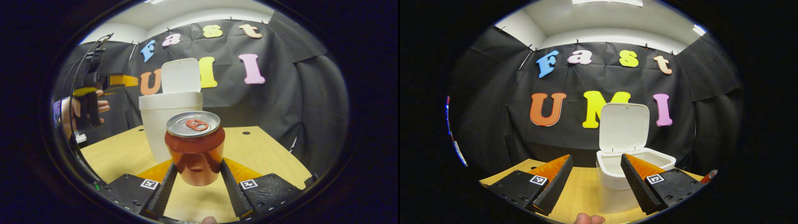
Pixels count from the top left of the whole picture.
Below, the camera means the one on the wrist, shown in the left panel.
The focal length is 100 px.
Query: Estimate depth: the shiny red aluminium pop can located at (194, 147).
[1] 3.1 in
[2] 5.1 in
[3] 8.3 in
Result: [1] 3.1 in
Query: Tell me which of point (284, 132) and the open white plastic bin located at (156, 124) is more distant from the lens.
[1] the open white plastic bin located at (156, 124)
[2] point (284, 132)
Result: [2] point (284, 132)
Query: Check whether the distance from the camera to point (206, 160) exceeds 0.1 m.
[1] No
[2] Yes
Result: [1] No
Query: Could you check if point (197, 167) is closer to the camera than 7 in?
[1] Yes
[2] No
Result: [1] Yes
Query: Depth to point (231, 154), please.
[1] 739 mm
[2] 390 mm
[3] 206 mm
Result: [2] 390 mm
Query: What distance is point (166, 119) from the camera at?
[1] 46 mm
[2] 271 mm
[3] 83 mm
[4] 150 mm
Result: [2] 271 mm
